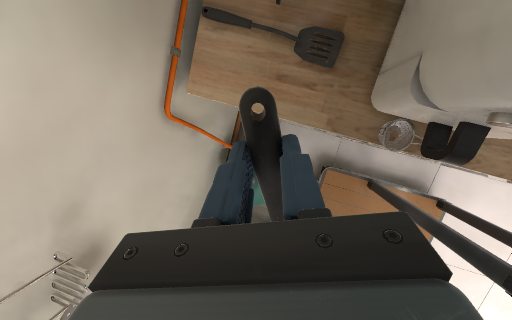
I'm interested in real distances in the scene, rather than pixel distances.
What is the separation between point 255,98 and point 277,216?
0.340ft

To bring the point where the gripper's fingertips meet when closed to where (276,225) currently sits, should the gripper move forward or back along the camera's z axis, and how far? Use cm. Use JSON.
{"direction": "back", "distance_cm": 8.8}

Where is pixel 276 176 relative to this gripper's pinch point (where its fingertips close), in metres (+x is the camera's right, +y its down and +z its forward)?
(0.007, 0.016, 0.001)

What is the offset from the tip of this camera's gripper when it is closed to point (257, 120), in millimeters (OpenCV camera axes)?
(-7, -21, -23)

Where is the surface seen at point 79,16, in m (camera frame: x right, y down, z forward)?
(-0.235, -0.191, 0.274)

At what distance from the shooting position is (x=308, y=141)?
1394mm

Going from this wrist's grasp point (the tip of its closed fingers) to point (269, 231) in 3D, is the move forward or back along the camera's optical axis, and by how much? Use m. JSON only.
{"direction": "back", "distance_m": 0.089}

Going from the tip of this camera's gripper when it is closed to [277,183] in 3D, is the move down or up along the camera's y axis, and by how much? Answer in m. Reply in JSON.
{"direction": "down", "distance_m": 0.022}

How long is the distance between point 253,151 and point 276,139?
0.02 m

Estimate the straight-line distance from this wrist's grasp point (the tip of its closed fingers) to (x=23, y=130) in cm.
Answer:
30.8

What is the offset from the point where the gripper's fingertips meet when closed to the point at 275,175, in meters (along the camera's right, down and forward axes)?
(0.006, 0.016, 0.000)

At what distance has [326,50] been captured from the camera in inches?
18.36

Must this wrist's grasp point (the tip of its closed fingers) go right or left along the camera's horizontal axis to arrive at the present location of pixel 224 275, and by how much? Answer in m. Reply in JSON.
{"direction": "left", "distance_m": 0.017}

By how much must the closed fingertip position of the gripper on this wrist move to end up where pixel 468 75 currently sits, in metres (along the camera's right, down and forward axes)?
(0.229, -0.090, 0.076)

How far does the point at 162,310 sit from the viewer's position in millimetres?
49

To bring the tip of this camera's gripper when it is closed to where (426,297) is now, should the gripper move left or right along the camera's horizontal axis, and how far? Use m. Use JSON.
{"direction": "right", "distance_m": 0.026}

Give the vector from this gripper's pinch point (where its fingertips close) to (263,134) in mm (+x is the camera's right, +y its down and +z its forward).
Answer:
(-3, -13, -18)

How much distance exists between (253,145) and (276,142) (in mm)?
16

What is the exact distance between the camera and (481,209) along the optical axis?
132.6 centimetres

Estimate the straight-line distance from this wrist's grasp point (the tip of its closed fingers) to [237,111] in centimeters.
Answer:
119.7
